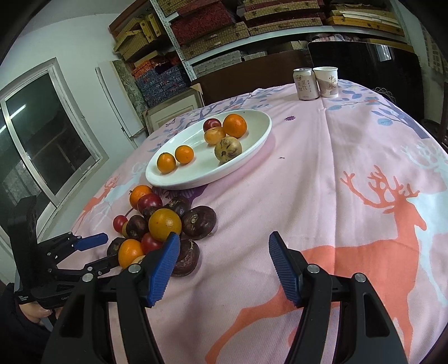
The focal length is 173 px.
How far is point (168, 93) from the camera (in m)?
1.373
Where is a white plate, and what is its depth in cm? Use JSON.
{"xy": [198, 169], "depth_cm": 29.2}
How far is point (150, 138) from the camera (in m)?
0.636
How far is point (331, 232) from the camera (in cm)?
13.1
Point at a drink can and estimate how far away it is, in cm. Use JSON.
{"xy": [306, 84], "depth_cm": 35.9}
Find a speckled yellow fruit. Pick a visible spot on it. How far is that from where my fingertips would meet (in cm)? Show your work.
Where the fingertips would meet: pixel (226, 238), depth: about 12.9 cm
Speckled yellow fruit: pixel (227, 148), depth: about 24.2 cm
Forward = object depth - fingertip depth = 24.2 - 12.9 = 11.3 cm
Right of the fingertips: about 0.3 cm
Down from the fingertips: about -9.7 cm
Distance = sqrt(forward^2 + right^2 + down^2) = sqrt(11.3^2 + 0.3^2 + (-9.7)^2) = 14.9 cm
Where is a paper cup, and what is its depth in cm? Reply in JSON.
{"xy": [328, 82], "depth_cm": 32.4}
